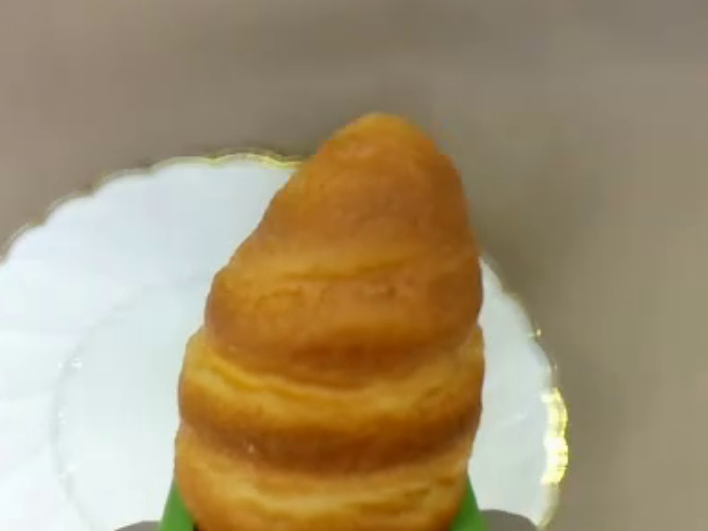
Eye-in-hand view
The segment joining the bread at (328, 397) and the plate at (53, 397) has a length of 15.6 centimetres.
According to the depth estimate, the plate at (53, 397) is 21.4 centimetres from the camera.
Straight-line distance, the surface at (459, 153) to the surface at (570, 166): 3.6 centimetres.
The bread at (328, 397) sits 10.0 centimetres from the camera.
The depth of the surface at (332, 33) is 18.5 centimetres.
